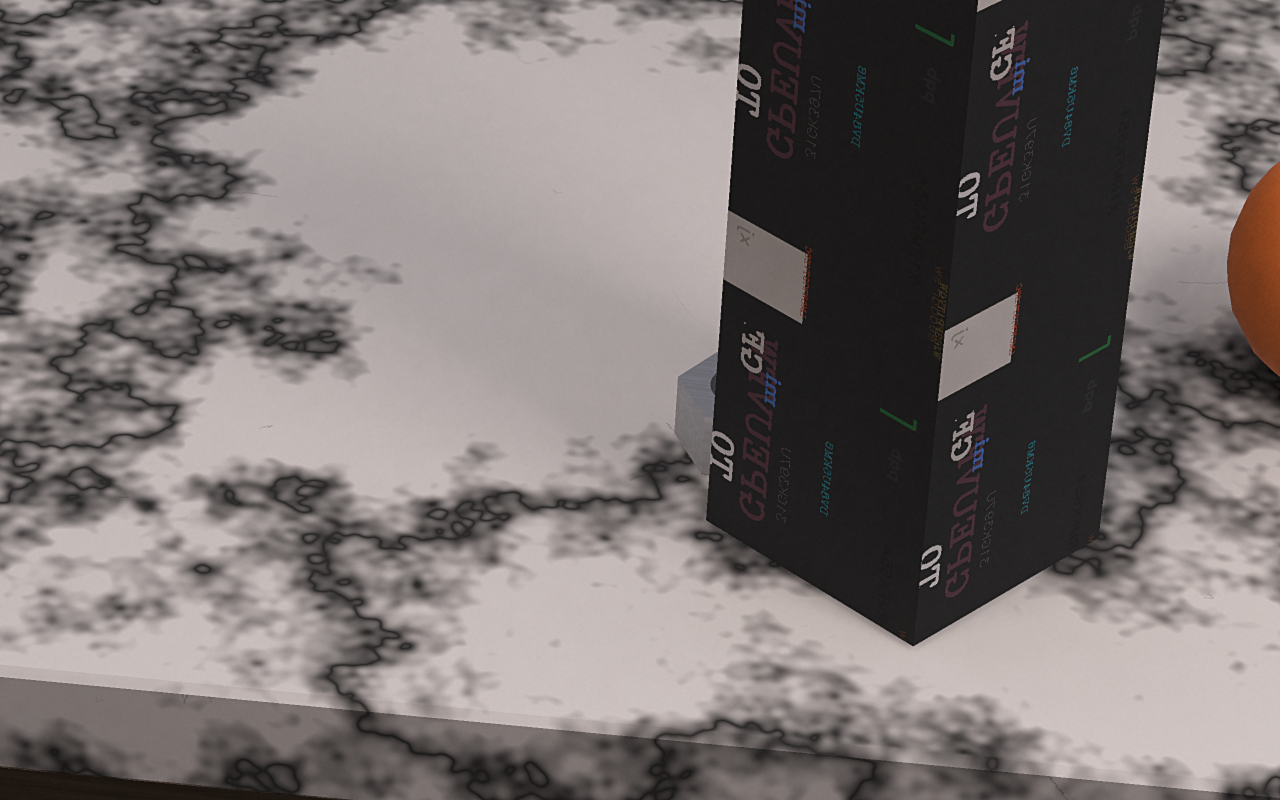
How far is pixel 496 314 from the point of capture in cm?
129.5

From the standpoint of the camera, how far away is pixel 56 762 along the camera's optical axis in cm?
117.3

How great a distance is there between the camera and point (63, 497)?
3.996 feet

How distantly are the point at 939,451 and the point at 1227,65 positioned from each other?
303 millimetres

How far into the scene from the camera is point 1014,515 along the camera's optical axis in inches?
46.90

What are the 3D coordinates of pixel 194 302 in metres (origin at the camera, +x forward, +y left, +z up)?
(1.293, 0.114, 0.025)

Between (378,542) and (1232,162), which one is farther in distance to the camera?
(1232,162)

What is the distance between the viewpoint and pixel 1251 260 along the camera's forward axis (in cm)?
125.6

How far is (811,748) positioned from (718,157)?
0.26 meters

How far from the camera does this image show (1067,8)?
1114mm

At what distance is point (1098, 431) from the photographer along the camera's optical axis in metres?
1.20

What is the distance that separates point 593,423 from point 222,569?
0.364ft

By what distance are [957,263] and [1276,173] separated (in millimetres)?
166

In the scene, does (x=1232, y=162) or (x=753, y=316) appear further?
(x=1232, y=162)

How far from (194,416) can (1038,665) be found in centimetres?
22.2

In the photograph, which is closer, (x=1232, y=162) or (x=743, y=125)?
(x=743, y=125)

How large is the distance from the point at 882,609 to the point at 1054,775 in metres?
0.06

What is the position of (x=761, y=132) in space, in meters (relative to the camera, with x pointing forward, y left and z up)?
(1.155, -0.028, 0.061)

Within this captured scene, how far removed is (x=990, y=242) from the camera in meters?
1.13

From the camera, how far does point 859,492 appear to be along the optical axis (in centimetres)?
117.7

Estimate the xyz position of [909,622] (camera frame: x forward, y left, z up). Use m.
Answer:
(1.181, -0.063, -0.052)
